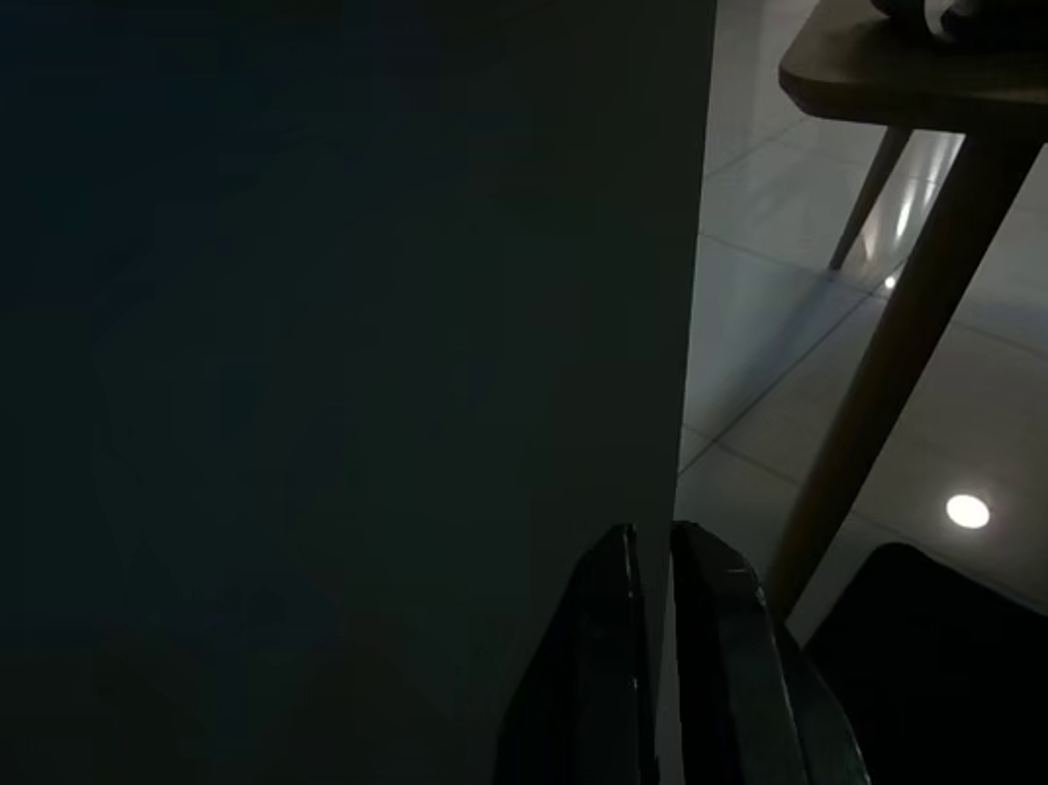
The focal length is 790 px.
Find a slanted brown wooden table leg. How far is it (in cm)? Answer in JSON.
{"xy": [992, 167], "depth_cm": 51.2}
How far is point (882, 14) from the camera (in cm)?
52.8
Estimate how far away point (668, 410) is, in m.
0.430
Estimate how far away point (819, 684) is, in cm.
7.8
